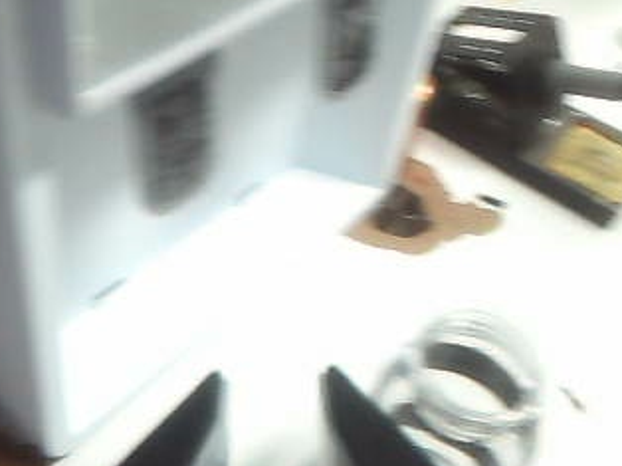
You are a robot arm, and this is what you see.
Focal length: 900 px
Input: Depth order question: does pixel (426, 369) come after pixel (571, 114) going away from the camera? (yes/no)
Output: No
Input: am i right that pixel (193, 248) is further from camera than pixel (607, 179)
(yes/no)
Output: No
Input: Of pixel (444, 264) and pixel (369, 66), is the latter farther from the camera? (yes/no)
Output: No
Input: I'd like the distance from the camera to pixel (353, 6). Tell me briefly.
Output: Roughly 0.373 m.
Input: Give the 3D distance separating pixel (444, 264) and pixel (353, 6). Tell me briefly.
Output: Looks like 0.191 m.
